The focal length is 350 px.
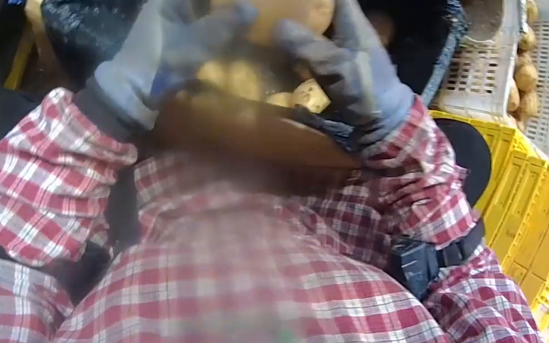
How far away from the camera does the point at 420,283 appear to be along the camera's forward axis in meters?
0.28

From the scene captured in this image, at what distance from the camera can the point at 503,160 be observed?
0.52m

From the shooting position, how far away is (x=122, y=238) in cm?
31.6

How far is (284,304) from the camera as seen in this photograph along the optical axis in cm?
19.5

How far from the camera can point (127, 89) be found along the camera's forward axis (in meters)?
0.23
